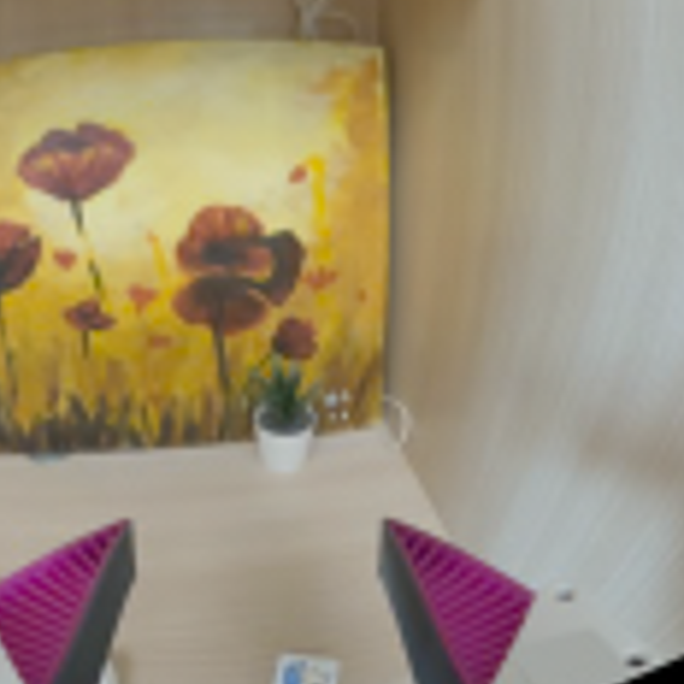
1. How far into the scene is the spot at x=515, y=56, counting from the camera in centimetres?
Around 28.9 cm.
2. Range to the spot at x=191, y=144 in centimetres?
Depth: 42.0 cm.
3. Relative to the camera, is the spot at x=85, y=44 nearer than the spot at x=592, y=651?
Nope
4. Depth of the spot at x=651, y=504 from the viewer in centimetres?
22.5 cm.
